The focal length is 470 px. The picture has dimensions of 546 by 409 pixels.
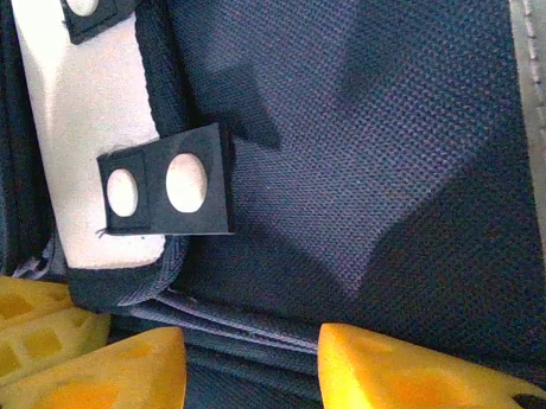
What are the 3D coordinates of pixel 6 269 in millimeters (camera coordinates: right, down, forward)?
(-91, 22, 154)

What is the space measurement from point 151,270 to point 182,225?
25 millimetres

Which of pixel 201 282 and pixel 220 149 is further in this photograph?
pixel 201 282

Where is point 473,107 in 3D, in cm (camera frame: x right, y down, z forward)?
(3.1, -1.5, 7.3)

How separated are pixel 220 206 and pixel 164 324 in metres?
0.055

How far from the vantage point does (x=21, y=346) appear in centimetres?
12.8

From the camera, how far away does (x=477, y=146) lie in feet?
0.245

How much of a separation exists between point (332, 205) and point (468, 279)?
0.027 meters

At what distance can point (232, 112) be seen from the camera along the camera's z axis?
0.100 metres

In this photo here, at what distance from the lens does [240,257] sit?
0.371ft

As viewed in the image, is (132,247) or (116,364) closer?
(116,364)

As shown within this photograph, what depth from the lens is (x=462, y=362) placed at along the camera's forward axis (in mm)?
76

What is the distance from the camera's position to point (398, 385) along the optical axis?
0.240ft

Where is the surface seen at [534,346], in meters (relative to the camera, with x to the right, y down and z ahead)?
(0.042, 0.023, 0.079)

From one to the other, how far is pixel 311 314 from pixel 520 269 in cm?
4.3

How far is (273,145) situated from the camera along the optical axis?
0.312 feet

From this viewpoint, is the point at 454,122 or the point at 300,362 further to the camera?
the point at 300,362

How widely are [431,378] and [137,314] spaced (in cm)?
8.6

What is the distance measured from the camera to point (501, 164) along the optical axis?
2.90 inches

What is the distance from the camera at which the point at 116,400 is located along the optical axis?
6.7 centimetres
